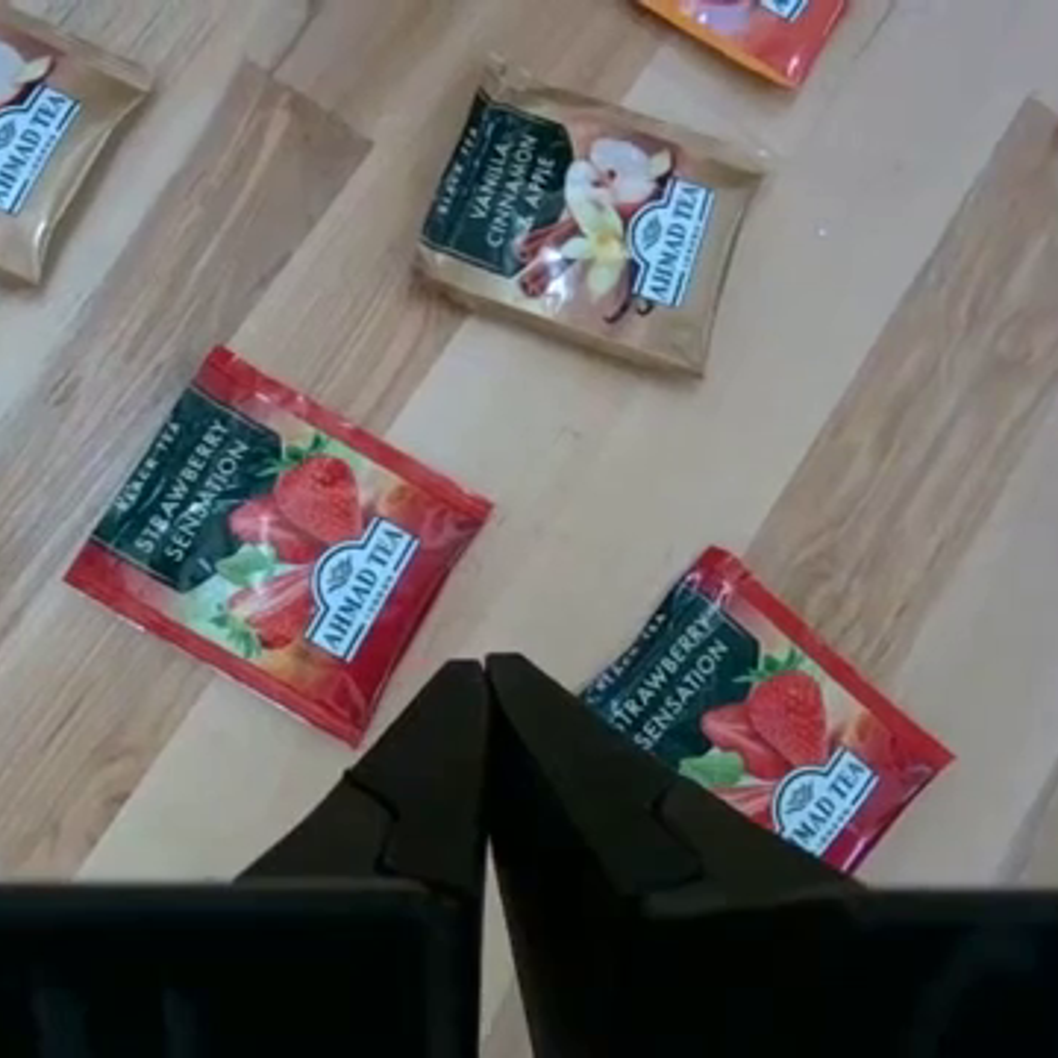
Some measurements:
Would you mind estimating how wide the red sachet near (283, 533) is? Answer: Approximately 0.075m.
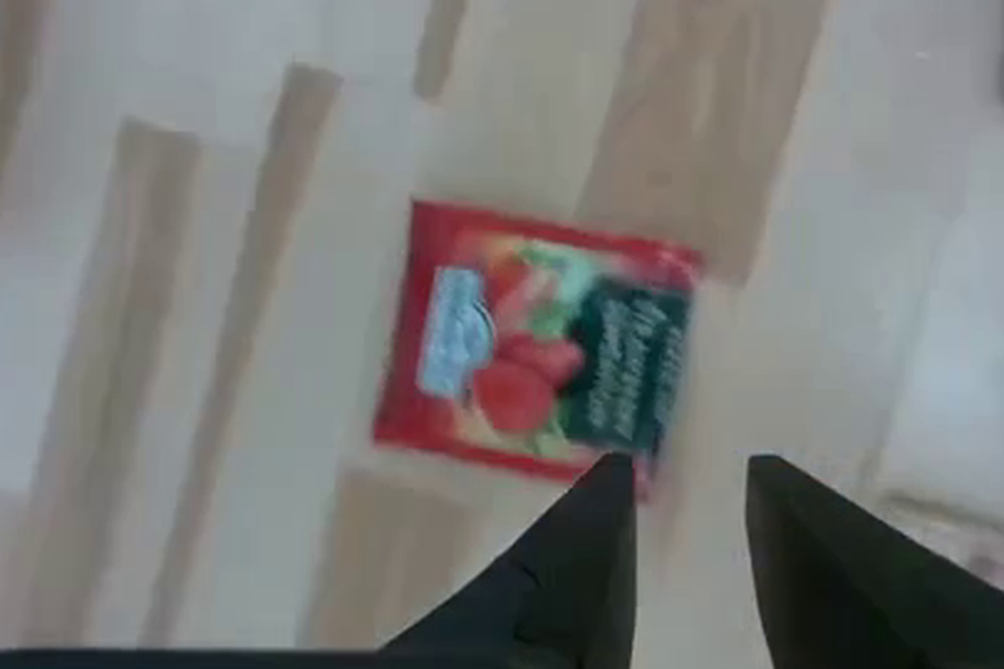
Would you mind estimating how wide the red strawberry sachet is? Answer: Approximately 0.074m.
